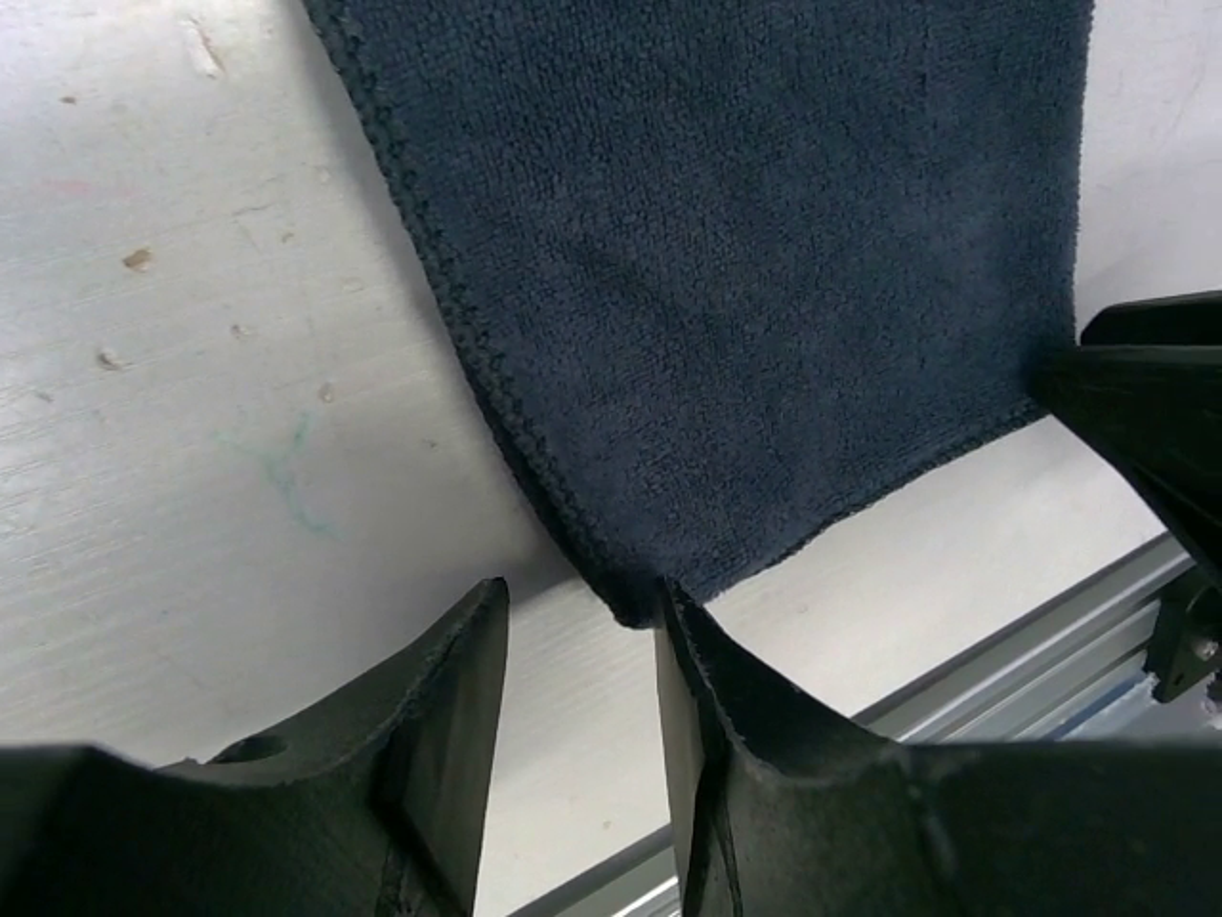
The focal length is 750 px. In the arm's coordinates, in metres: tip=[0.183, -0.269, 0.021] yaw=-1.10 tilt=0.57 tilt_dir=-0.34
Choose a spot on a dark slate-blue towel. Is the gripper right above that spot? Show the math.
Dark slate-blue towel: at (745, 247)
Where the gripper would land: (577, 580)
Error right in the image ≈ 0.035 m
Error up in the image ≈ 0.063 m
Image right, in the arm's axes = (cos(yaw), sin(yaw)) = (cos(-1.10), sin(-1.10)) = (0.454, -0.891)
Image up, in the arm's axes = (-sin(yaw), cos(yaw)) = (0.891, 0.454)
Move = error right × image right + error up × image up = 0.035 × (0.454, -0.891) + 0.063 × (0.891, 0.454) = (0.072, -0.003) m
Goal = tip + move = (0.183, -0.269) + (0.072, -0.003) = (0.255, -0.272) m
Length of the move = √(0.072² + (-0.003)²) = 0.072 m
Lined up (within 0.02 m)? 0.072 ≥ 0.02, so no
